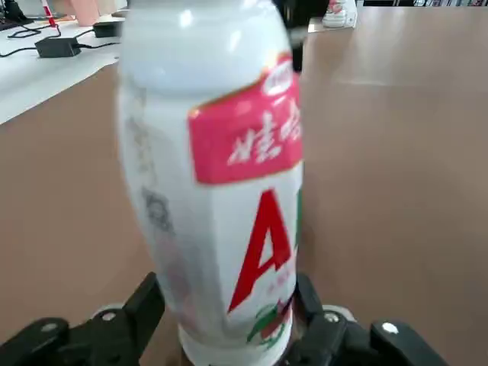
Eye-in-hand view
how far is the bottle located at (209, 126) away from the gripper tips Around 108 millimetres, I'd say.
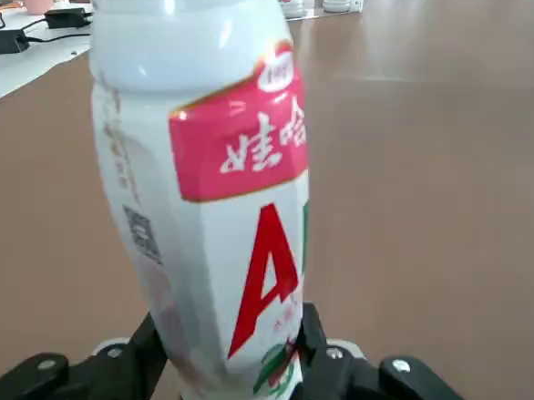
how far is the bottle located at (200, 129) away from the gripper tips Around 111 millimetres, I'd say.
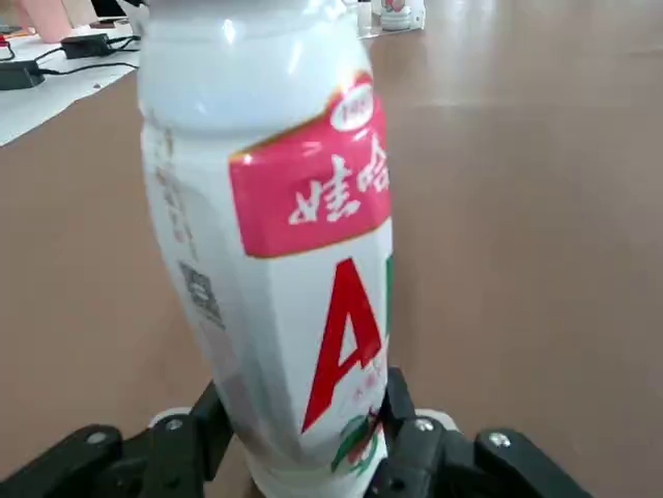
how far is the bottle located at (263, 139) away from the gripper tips Around 116 millimetres, I'd say.
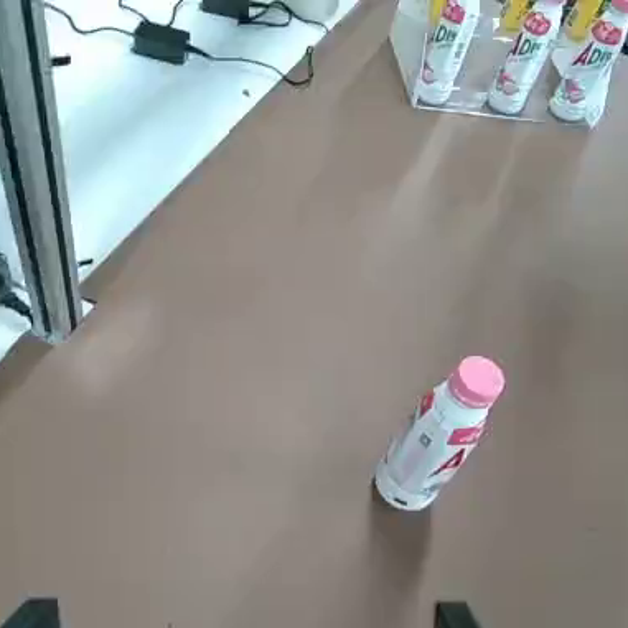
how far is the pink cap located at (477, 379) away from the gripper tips Around 393 millimetres, I'd say.
